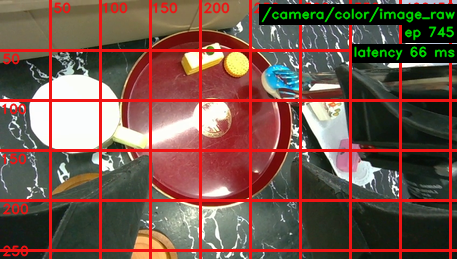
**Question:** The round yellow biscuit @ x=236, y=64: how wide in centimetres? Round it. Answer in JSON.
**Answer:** {"answer_cm": 5}

